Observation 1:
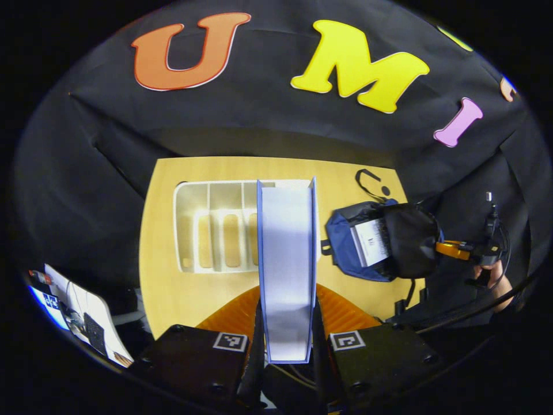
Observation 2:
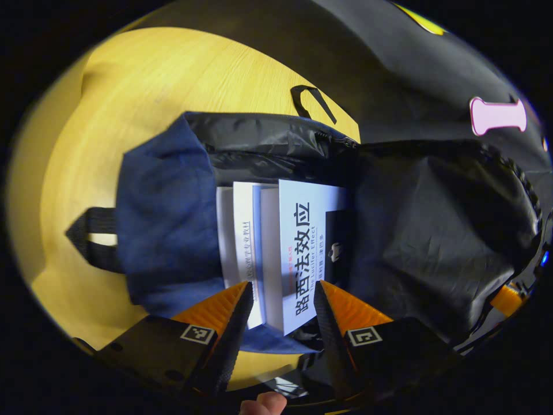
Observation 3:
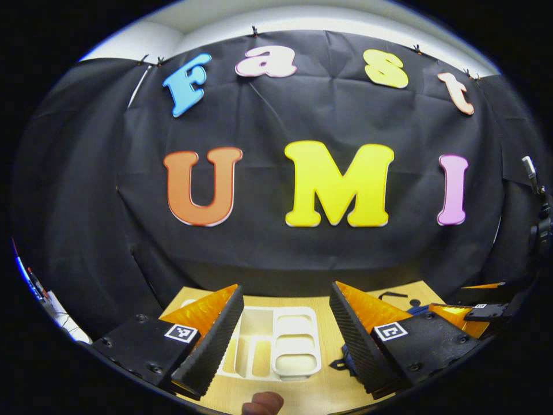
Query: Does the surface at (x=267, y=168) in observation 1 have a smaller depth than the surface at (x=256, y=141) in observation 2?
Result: No
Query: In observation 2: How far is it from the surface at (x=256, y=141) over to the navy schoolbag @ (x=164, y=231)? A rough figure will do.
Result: 149 millimetres
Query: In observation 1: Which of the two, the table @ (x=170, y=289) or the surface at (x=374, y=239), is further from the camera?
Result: The surface at (x=374, y=239)
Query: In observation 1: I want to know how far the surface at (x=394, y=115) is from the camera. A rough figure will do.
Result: 447 millimetres
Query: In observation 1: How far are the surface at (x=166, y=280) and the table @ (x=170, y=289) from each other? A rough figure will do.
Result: 36 millimetres
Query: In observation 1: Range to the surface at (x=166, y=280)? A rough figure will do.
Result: 501 millimetres
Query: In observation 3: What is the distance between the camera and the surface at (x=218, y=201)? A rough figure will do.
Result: 635 millimetres
